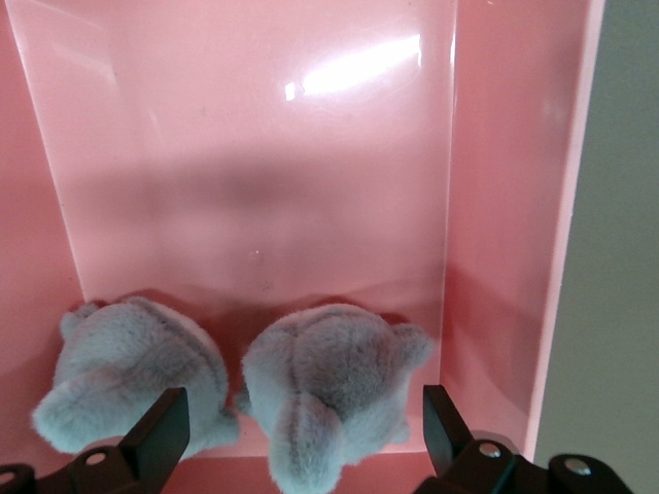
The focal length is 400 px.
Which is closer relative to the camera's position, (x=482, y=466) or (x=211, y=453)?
(x=482, y=466)

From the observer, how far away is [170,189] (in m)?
0.22

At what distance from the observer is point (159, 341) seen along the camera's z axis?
0.651ft

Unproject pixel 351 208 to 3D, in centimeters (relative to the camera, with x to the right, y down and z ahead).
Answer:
(1.1, -2.2, 22.1)

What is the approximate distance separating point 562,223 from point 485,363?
0.09m

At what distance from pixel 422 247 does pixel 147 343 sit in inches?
6.03

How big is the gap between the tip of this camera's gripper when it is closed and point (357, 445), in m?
0.05

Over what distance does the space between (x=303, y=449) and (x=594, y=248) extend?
0.634 ft

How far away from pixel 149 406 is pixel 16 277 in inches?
3.86

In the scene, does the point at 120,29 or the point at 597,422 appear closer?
the point at 120,29

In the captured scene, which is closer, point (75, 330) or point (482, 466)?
point (482, 466)

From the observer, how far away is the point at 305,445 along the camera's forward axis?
0.16 meters

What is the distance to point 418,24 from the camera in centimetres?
19.0

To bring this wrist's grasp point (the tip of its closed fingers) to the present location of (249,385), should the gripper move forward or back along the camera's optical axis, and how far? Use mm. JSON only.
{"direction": "forward", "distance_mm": 35}

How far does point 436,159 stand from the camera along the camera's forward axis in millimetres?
211

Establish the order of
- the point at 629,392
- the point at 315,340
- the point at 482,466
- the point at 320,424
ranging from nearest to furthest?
1. the point at 482,466
2. the point at 320,424
3. the point at 315,340
4. the point at 629,392

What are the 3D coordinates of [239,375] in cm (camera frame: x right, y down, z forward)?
(-6.0, 8.2, 25.7)

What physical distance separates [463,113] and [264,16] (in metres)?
0.11

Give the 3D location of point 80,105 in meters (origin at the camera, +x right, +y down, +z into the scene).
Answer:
(-0.131, -0.075, 0.205)

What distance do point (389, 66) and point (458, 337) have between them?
0.14 meters

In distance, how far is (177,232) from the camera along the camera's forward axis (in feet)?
0.74

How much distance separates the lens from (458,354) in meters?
0.21

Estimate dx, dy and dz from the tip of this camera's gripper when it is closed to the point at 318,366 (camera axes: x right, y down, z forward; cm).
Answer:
(0.5, -0.5, 2.1)

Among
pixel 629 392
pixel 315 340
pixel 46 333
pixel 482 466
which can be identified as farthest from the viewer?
pixel 629 392

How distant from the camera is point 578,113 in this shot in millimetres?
106

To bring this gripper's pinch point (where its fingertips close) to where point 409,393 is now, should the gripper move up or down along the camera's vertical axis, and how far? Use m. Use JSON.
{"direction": "down", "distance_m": 0.034}

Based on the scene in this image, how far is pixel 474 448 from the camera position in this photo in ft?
0.35
